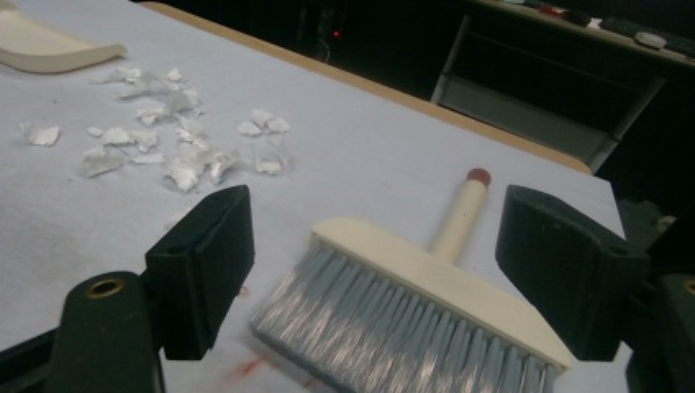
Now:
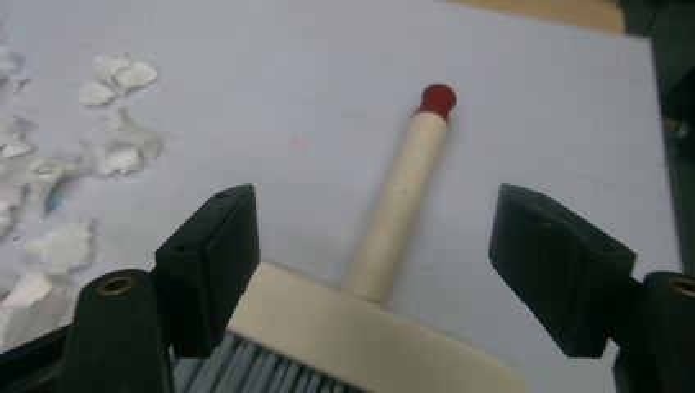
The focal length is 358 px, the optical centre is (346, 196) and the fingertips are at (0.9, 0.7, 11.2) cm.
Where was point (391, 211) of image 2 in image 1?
[457, 223]
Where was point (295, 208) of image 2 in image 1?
[387, 217]
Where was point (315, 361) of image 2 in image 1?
[417, 286]
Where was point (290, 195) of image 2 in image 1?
[383, 210]
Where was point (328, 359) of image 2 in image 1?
[426, 287]
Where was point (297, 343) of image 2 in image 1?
[407, 271]
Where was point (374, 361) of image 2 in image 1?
[457, 293]
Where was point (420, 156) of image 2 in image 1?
[471, 202]
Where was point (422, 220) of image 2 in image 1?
[472, 236]
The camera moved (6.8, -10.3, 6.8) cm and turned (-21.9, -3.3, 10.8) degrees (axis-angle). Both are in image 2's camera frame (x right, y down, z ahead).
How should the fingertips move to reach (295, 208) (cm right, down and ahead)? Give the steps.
In image 1: (387, 217)
Lens distortion: small
With the camera's turn undone = (387, 217) rotated by (21.9, 3.3, -10.8) degrees = (401, 65)
Parallax in y = 65 - 208 = -143 px
Pixels from centre = 65 - 196 = -131 px
Depth = (focal length · move down - pixels from centre · move ahead) / parallax = (358 · (-10.3) - (-131) · 6.8) / (-143) = (-3687.4 - (-890.8)) / (-143) = -2796.6 / (-143) = 19.6 cm
Right of the camera = (x - centre x) · depth / focal length = (295 - 346) · 19.6 / 358 = -2.8 cm
Down from the camera = (y - centre y) · depth / focal length = (208 - 196) · 19.6 / 358 = 0.7 cm
Offset = (right, down, depth) - fingertips = (-2.8, 0.7, 19.6) - (0.9, 0.7, 11.2) = (-3.7, 0.0, 8.4) cm
Would the fingertips close on that exact spot? no
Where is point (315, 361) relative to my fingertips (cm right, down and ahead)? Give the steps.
In image 1: (417, 286)
Lens distortion: small
With the camera's turn undone = (417, 286) rotated by (21.9, 3.3, -10.8) degrees = (440, 131)
Parallax in y = 131 - 361 = -230 px
Pixels from centre = 131 - 196 = -65 px
Depth = (focal length · move down - pixels from centre · move ahead) / parallax = (358 · (-10.3) - (-65) · 6.8) / (-230) = (-3687.4 - (-442)) / (-230) = -3245.4 / (-230) = 14.1 cm
Right of the camera = (x - centre x) · depth / focal length = (315 - 346) · 14.1 / 358 = -1.2 cm
Down from the camera = (y - centre y) · depth / focal length = (361 - 196) · 14.1 / 358 = 6.5 cm
Offset = (right, down, depth) - fingertips = (-1.2, 6.5, 14.1) - (0.9, 0.7, 11.2) = (-2.1, 5.8, 2.9) cm
Would the fingertips close on that exact spot? no
